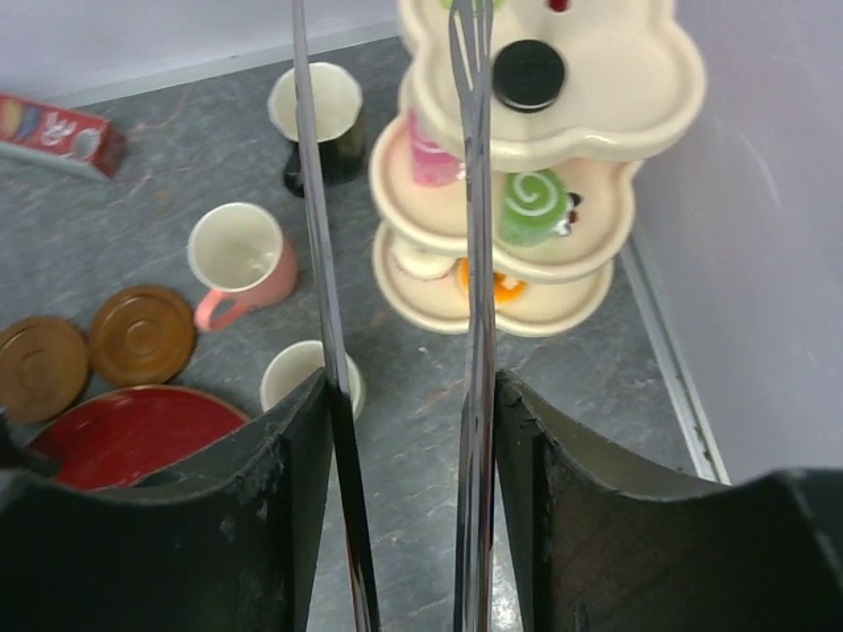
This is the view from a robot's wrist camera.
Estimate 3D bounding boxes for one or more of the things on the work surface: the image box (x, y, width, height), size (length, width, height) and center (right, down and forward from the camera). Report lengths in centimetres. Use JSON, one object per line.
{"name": "pink mug", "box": [187, 203, 111, 129], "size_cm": [10.6, 8.8, 10.3], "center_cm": [-17.2, -4.2, 49.9]}

